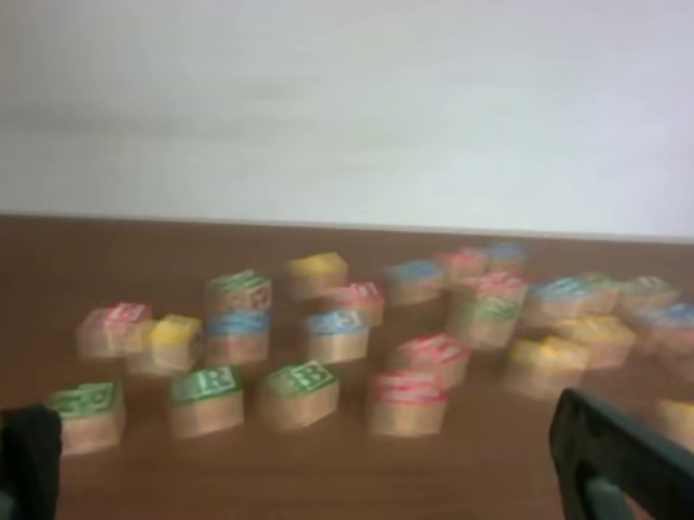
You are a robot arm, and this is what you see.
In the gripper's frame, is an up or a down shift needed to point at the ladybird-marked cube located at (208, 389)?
down
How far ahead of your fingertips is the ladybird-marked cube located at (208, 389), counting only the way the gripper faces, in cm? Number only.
17.9
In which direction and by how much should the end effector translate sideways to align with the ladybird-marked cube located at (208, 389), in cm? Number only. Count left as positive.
5.6
